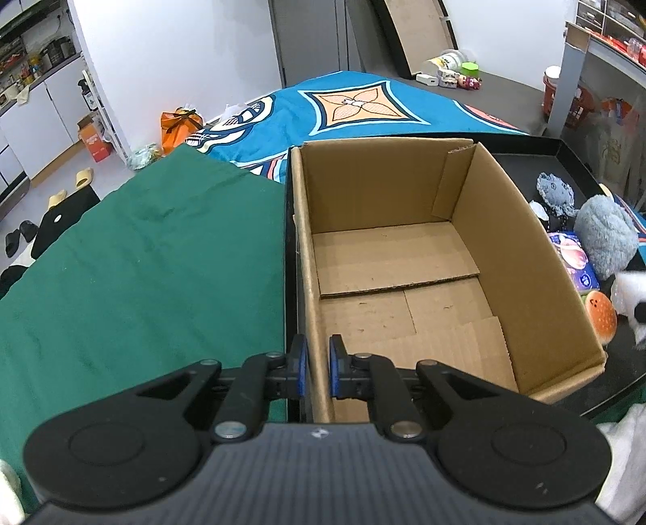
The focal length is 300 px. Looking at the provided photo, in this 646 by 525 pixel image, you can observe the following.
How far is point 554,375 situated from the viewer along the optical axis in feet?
0.44

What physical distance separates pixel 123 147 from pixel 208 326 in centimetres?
138.5

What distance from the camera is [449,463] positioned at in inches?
1.82

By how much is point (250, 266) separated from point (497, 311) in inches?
8.73

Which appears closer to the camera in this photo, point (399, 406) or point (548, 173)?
point (399, 406)

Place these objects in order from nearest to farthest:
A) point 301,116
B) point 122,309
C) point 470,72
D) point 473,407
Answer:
point 473,407 → point 122,309 → point 301,116 → point 470,72

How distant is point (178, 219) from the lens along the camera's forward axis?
0.34 metres

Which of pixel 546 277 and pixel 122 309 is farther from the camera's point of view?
pixel 122 309

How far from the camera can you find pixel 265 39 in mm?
1206

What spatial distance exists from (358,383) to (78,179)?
1.87 m

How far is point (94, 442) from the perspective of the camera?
0.04m

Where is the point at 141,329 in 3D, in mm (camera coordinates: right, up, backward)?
(-172, -58, -253)

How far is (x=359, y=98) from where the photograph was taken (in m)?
0.47

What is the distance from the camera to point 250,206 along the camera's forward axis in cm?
33.6

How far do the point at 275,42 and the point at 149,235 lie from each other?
1480 mm

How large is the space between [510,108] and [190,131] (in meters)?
1.13

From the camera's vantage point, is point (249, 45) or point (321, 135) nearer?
point (321, 135)

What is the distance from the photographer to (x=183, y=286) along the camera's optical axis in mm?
280

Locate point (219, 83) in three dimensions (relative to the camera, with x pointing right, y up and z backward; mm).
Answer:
(-480, 911, -1214)

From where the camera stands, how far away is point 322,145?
20.5 centimetres

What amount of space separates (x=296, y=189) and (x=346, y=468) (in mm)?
151

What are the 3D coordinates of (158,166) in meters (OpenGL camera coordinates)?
(-0.260, 0.168, -0.421)

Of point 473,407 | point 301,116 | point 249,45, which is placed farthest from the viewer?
point 249,45
